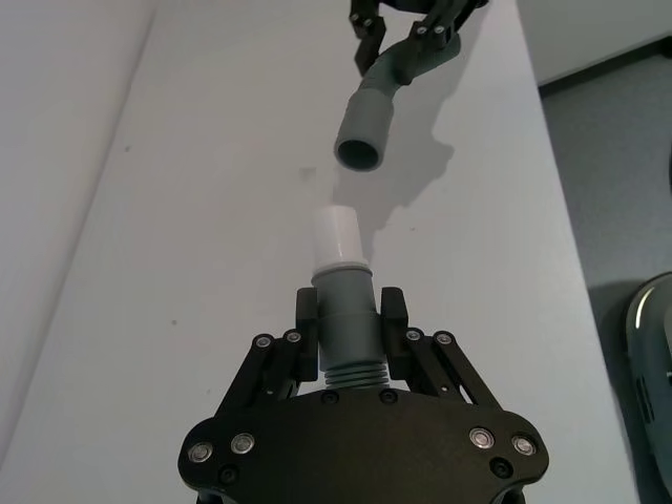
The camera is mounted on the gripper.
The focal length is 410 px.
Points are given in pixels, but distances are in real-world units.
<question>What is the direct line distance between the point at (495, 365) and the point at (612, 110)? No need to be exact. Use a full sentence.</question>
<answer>Measured in 3D, the distance from the point at (495, 365) to the point at (612, 110) is 100 centimetres.</answer>
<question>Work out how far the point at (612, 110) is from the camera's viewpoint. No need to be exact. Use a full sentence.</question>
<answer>Measured from the camera, the point at (612, 110) is 99 centimetres away.</answer>
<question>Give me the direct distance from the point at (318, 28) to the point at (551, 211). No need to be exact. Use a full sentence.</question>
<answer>The point at (318, 28) and the point at (551, 211) are 44 centimetres apart.</answer>
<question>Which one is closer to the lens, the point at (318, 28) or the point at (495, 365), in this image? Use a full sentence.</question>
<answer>Between the point at (318, 28) and the point at (495, 365), the lens is nearest to the point at (495, 365).</answer>
